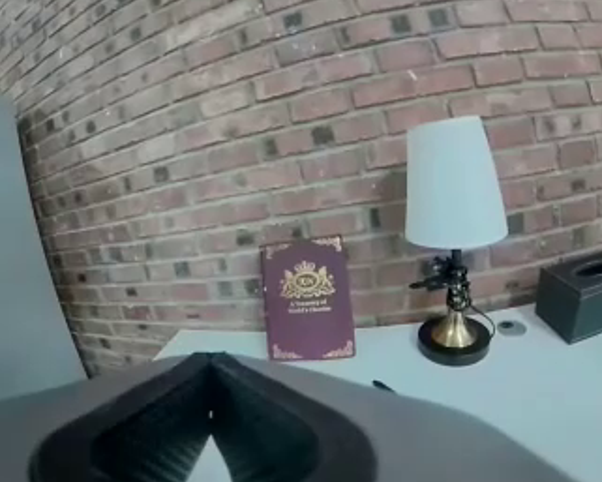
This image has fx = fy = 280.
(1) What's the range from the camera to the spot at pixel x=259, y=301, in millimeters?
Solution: Somewhere near 634 mm.
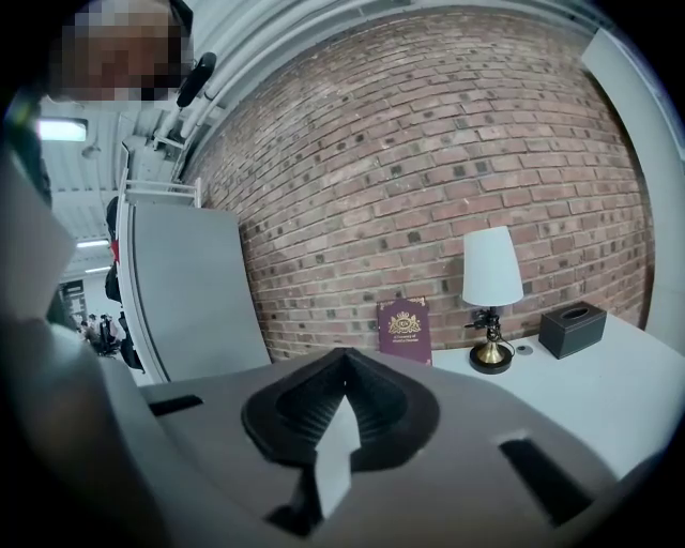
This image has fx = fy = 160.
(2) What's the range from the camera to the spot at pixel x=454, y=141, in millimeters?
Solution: Somewhere near 389 mm.
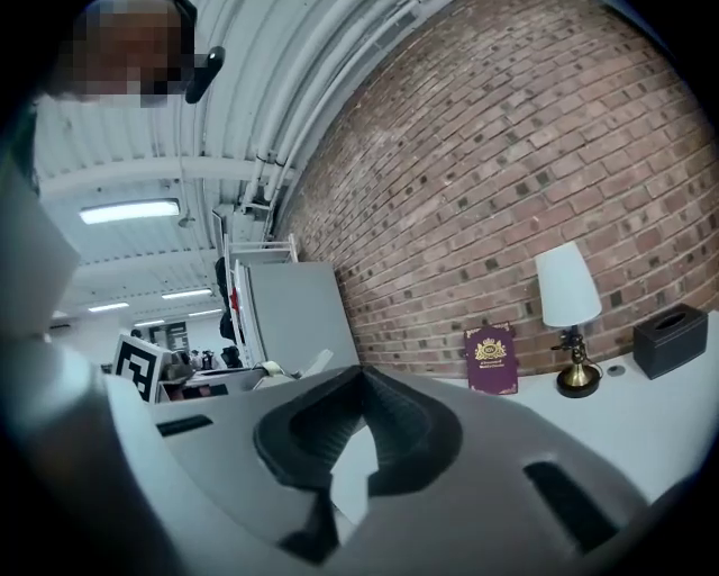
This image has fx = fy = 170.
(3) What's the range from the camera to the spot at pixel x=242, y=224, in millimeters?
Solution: Somewhere near 1836 mm.
